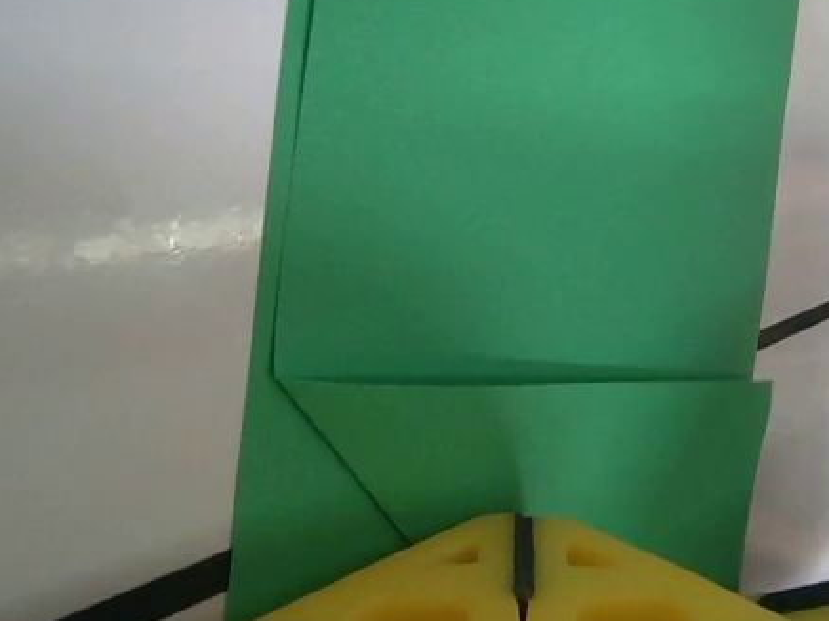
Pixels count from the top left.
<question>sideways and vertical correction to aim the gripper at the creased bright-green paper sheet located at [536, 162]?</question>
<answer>Right: 0.1 inches; up: 1.7 inches</answer>
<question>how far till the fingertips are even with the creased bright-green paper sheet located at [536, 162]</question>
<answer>1.0 inches</answer>
